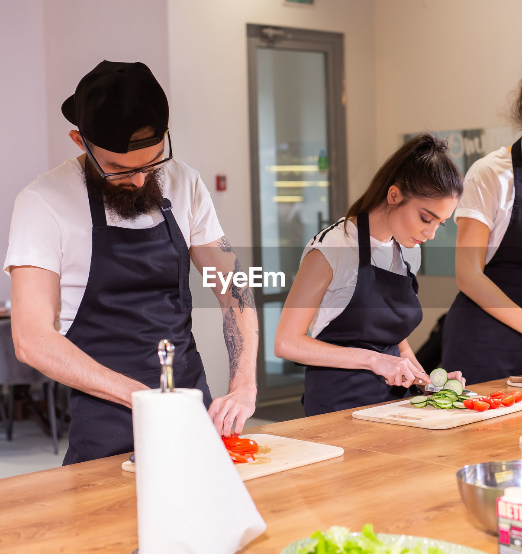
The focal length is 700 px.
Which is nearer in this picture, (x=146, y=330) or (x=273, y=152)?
(x=146, y=330)

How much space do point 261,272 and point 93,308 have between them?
3673 mm

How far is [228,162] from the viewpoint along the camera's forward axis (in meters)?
4.96

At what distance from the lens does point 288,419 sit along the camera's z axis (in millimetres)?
5152

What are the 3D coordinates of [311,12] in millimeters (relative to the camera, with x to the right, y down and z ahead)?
(393, -2041, 5395)

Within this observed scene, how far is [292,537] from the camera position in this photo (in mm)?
1012

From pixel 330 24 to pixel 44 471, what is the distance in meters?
4.89

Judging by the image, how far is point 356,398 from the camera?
2086 mm

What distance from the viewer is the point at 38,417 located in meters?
5.24

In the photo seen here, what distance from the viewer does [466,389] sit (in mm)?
2035

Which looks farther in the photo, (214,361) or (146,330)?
(214,361)

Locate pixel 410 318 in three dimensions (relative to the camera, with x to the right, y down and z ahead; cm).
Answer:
(48, 13, 222)

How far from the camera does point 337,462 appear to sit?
1374mm

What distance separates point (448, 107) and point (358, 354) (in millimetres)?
3657

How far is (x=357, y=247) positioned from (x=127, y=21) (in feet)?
11.5

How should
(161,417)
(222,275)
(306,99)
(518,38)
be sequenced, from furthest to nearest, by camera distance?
(306,99), (518,38), (222,275), (161,417)

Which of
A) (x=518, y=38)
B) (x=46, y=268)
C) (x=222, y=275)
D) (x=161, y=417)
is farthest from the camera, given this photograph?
(x=518, y=38)

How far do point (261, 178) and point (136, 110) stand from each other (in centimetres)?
377

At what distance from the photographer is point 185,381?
182 centimetres

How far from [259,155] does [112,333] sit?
3.71m

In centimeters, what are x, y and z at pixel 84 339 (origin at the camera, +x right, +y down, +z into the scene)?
(-43, 15, 171)

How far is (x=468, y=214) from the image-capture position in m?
2.48
